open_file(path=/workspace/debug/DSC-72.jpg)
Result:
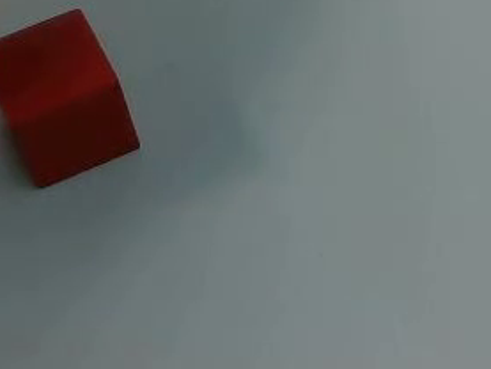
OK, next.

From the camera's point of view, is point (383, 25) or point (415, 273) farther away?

Point (383, 25).

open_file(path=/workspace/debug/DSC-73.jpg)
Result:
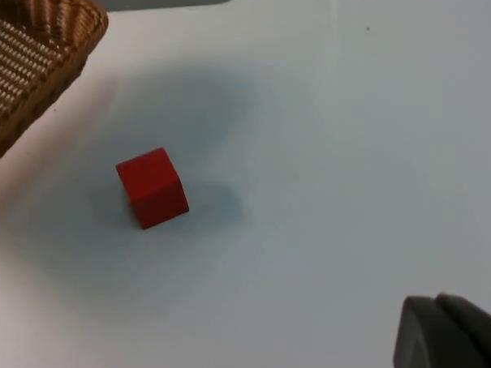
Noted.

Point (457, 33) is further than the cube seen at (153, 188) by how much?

17.9 cm.

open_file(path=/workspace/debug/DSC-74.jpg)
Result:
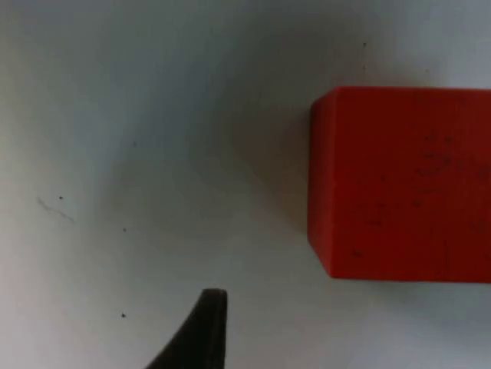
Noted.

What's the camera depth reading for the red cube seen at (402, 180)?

11.5 cm.

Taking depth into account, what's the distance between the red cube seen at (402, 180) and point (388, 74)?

6.1 cm.

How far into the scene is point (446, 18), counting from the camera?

16.0 cm.

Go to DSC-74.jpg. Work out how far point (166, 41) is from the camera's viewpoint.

16.2 cm.

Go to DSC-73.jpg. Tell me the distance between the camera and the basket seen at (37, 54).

52.1 cm.

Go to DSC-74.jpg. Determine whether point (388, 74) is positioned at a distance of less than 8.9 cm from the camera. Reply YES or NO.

NO.

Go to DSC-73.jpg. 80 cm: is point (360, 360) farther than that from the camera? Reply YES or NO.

NO.

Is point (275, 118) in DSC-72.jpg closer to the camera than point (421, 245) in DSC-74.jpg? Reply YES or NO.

NO.

